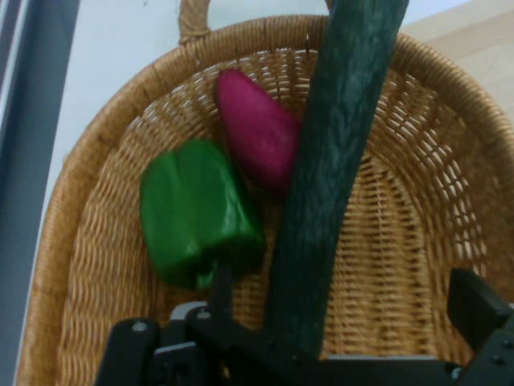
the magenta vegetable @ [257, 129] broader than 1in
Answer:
Yes.
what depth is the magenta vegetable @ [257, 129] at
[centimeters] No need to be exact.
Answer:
29cm.
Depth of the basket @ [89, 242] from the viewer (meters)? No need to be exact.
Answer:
0.29m.
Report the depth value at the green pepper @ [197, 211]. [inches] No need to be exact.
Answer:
11in.
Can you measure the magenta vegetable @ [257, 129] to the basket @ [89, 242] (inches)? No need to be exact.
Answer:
5in.
